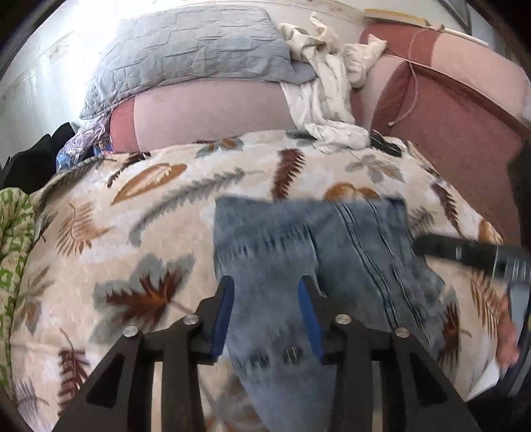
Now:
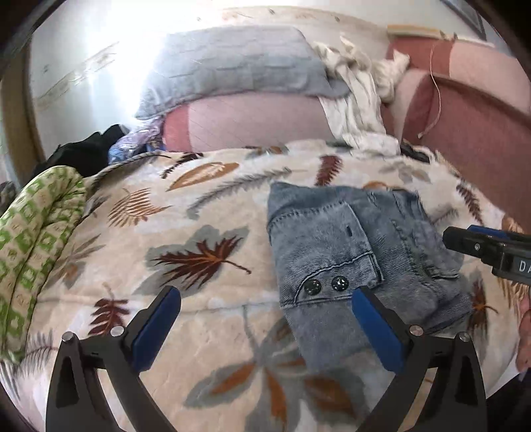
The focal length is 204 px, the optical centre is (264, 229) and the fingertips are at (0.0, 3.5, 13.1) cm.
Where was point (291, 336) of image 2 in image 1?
[245, 392]
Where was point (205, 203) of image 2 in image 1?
[148, 222]
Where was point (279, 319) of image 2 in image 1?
[232, 373]
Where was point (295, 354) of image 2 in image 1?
[250, 409]
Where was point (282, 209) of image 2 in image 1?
[227, 241]
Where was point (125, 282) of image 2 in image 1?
[79, 327]
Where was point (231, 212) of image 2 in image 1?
[175, 233]
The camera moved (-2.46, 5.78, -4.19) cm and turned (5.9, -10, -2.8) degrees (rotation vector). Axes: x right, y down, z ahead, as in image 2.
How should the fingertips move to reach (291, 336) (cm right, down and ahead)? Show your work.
Match in image 1: (245, 392)
Lens distortion: too large to triangulate
Estimated depth ≈ 16.7 cm
Right of the camera ≈ 2.5 cm
Down from the camera ≈ 9.8 cm
Offset = (right, down, depth) - fingertips = (2.5, 9.8, 16.7) - (0.0, 3.5, 13.1) = (2.5, 6.3, 3.6) cm
If I closed now, would that point be between the fingertips? no
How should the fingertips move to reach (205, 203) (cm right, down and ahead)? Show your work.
Match in image 1: (148, 222)
Lens distortion: significant, but it mostly cancels in the depth
Corrected for the turn = (148, 222) rotated by (-5.9, 10, 2.8) degrees = (191, 238)
Disparity in y = 238 - 203 = 35 px
Pixels from centre = 238 - 229 = 9 px
Depth = (focal length · move down - pixels from centre · move ahead) / disparity = (204 · 5.78 - 9 · (-4.19)) / 35 = (1179.12 - (-37.71)) / 35 = 1216.83 / 35 = 34.8 cm
Right of the camera ≈ -10.5 cm
Down from the camera ≈ -4.5 cm
Offset = (right, down, depth) - fingertips = (-10.5, -4.5, 34.8) - (0.0, 3.5, 13.1) = (-10.5, -8.0, 21.7) cm
If I closed now, would that point be between the fingertips? no
